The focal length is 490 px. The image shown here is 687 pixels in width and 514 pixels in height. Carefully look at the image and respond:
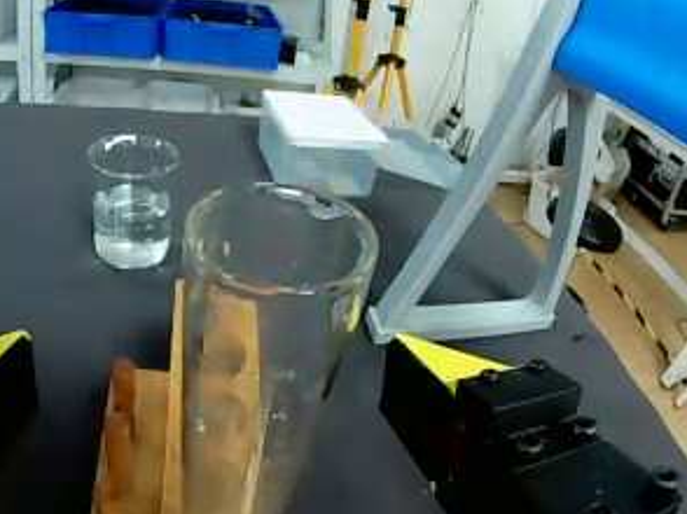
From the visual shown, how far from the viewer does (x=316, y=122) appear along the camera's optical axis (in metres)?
0.480

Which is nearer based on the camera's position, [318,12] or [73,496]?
[73,496]

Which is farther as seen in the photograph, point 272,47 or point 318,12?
point 318,12

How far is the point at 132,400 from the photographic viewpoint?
0.194m

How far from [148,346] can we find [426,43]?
2.382 meters

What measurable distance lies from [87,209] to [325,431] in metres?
0.273

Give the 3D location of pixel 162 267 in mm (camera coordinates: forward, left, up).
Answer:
(349, 133, -10)

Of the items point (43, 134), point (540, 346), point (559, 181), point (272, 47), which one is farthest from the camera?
point (559, 181)

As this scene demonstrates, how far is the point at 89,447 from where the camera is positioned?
21.9 cm

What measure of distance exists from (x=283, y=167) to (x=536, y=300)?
265 millimetres

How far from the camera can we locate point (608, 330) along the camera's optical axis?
1762 mm

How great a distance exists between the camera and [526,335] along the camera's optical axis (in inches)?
15.07

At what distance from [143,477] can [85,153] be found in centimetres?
38.1

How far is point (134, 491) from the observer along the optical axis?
0.193 metres

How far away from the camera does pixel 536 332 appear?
38.7 cm

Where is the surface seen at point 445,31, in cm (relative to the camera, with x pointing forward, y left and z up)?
(230.2, -56.9, 110.2)

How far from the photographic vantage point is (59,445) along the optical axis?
0.698 ft

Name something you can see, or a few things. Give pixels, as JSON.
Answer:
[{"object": "tube", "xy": [262, 321]}]
